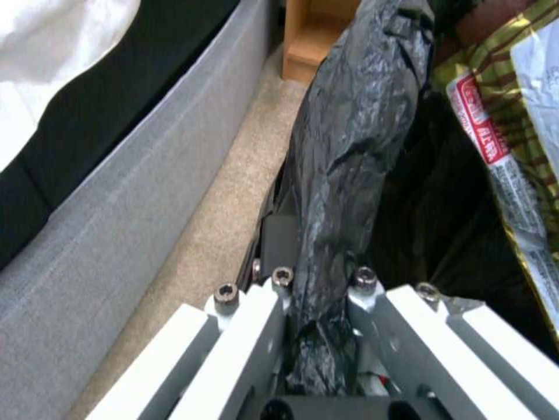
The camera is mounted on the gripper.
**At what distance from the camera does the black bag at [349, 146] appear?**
Approx. 10.0 centimetres

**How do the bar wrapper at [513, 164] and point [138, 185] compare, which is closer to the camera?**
The bar wrapper at [513, 164]

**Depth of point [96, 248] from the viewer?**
Approx. 36.0 centimetres

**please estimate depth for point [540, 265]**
Approx. 12.3 centimetres

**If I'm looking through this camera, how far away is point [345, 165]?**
Approx. 9.9 centimetres

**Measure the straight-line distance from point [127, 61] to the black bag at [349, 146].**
Approx. 38.1 centimetres

